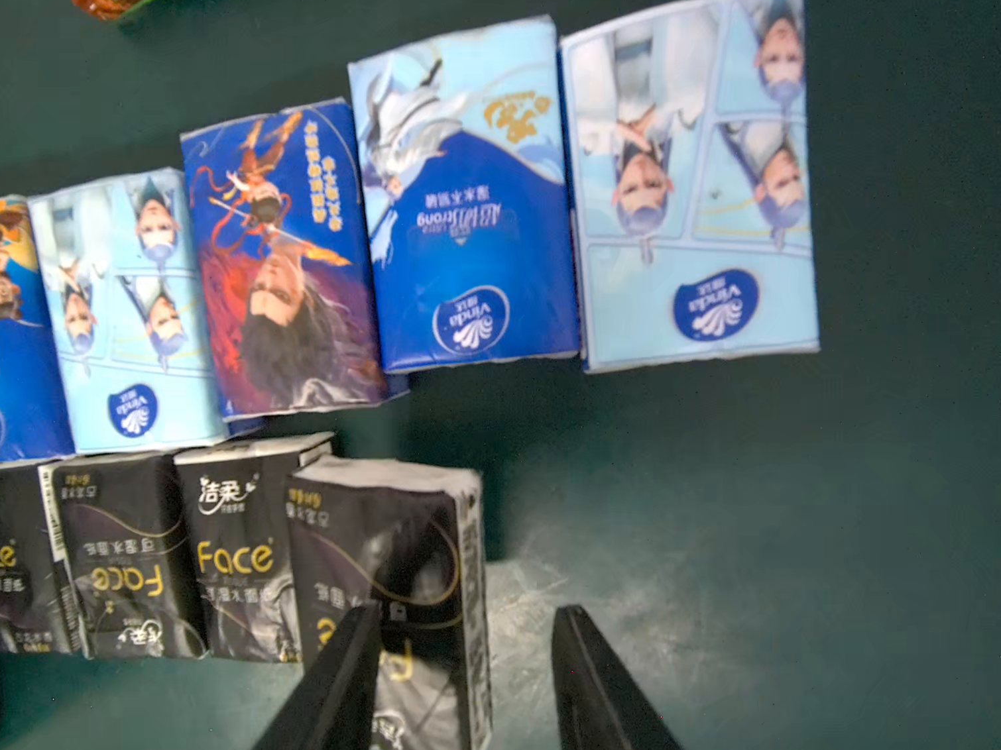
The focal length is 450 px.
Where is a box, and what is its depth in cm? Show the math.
Pixel: (456, 99)
Edges: (366, 203), (564, 185)
Span in pixels = √((564 − 366)² + (203 − 185)²) = 199 px
Physical span ≈ 5.0 cm
Depth = focal length × physical span / span in pixels = 450 × 5.0 / 199 = 11.3 cm
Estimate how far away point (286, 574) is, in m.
0.133
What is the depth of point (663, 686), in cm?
13.9
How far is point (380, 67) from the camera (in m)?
0.113
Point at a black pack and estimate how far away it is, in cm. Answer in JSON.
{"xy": [235, 474], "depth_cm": 13.6}
